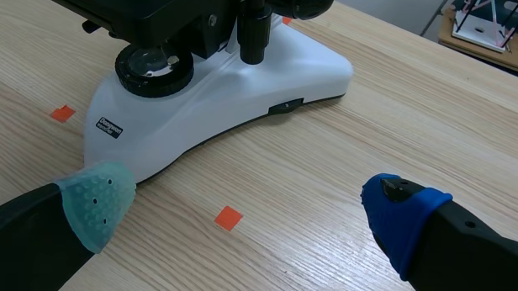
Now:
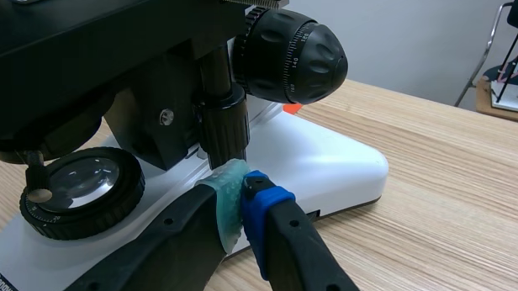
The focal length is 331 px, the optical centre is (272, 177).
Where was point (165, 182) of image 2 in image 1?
[206, 67]
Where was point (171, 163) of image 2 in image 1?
[209, 54]
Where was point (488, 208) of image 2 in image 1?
[415, 108]
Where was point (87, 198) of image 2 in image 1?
[157, 72]
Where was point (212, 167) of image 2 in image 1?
[242, 58]
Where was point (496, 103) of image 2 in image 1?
[456, 32]
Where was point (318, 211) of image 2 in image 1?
[302, 99]
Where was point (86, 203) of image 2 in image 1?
[158, 75]
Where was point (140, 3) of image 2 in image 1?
out of view
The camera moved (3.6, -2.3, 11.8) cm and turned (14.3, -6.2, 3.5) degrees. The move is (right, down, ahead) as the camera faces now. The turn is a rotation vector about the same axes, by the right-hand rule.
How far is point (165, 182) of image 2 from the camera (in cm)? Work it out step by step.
Same point in image 1: (206, 67)
Lens distortion: small
Without the rotation = (206, 67) rotated by (-14.3, 6.2, -3.5) degrees = (241, 157)
Shift in x = 241 - 165 = 76 px
Pixels from centre = 241 - 272 = -31 px
Depth = (focal length × move right - pixels from centre × move ahead) / shift = (331 × 3.6 - (-31) × 11.8) / 76 = (1191.6 - (-365.8)) / 76 = 1557.4 / 76 = 20.5 cm
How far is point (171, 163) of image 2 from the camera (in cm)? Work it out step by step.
Same point in image 1: (209, 54)
Lens distortion: small
Without the rotation = (209, 54) rotated by (-14.3, 6.2, -3.5) degrees = (244, 145)
Shift in x = 244 - 171 = 73 px
Pixels from centre = 244 - 272 = -28 px
Depth = (focal length × move right - pixels from centre × move ahead) / shift = (331 × 3.6 - (-28) × 11.8) / 73 = (1191.6 - (-330.4)) / 73 = 1522 / 73 = 20.8 cm
